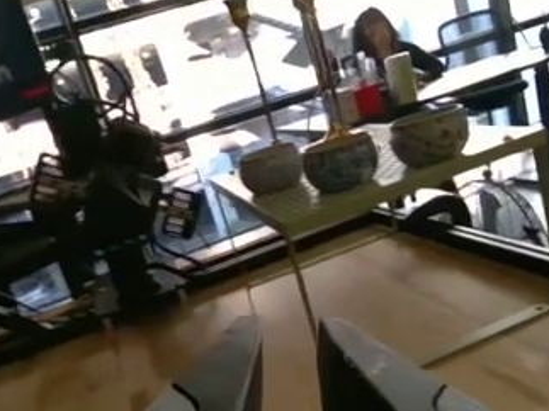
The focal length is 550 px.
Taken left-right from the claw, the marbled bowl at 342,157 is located 7 centimetres right.
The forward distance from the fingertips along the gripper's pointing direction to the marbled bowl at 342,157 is 34 centimetres.
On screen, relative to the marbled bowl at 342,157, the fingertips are lower.
